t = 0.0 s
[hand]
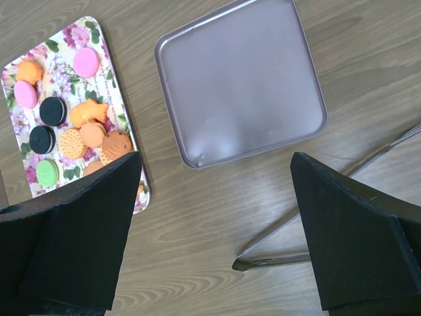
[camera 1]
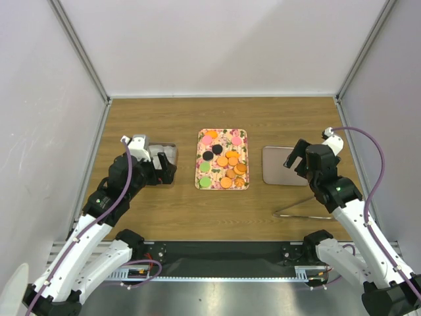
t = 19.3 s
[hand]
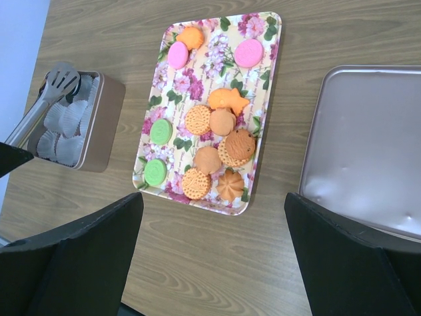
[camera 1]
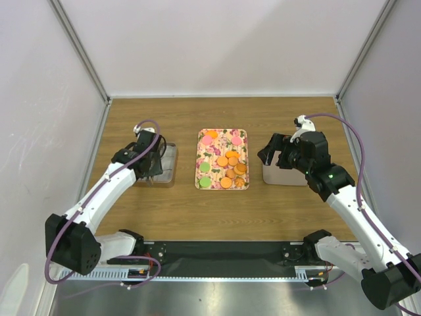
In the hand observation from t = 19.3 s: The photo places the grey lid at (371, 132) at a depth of 12.0 inches.
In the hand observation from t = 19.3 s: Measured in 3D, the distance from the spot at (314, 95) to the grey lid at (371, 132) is 3.3 inches.
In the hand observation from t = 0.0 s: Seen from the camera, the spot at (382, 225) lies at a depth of 2.7 inches.
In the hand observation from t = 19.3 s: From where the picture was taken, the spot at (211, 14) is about 17.3 inches away.
